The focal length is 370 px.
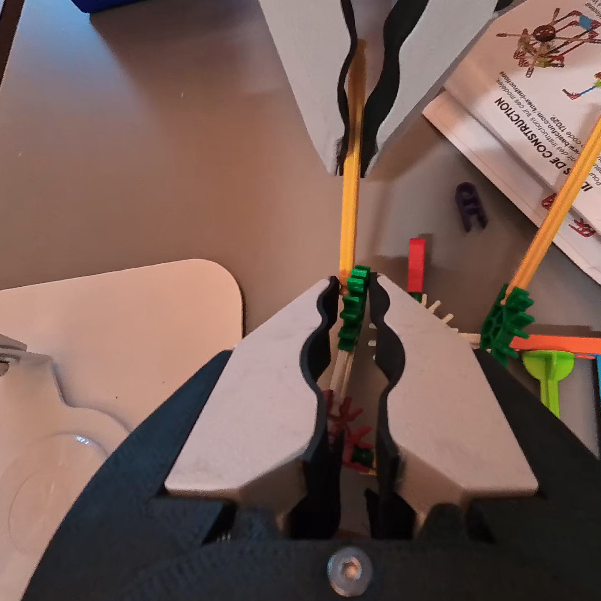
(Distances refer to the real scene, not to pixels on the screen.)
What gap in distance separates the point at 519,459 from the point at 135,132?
0.895 feet

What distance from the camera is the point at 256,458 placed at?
0.225 feet

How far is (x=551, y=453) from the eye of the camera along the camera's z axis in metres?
0.061

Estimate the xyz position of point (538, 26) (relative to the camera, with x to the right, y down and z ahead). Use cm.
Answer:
(11.6, -13.2, 16.6)

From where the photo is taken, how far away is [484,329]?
0.138 m

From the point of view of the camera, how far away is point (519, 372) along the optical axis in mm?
140

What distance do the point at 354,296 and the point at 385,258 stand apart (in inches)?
1.92

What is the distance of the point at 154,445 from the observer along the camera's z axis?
0.074 m

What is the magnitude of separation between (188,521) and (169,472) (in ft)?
0.035

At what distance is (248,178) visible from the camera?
8.50 inches

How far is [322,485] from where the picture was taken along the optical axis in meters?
0.145

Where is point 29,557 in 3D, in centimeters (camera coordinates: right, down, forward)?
(-11.0, 10.8, 16.8)

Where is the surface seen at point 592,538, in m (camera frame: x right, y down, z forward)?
(0.045, 0.036, 0.048)

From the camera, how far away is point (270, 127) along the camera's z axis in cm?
22.3

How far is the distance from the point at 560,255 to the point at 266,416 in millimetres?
152

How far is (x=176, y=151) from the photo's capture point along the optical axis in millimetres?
238
